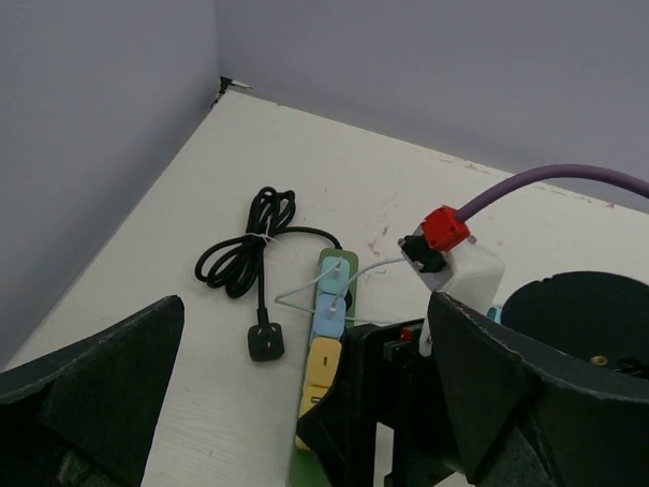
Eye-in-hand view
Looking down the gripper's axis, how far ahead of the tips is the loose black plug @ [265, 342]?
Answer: 11.2 cm.
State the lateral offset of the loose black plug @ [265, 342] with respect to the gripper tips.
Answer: 5.4 cm to the left.
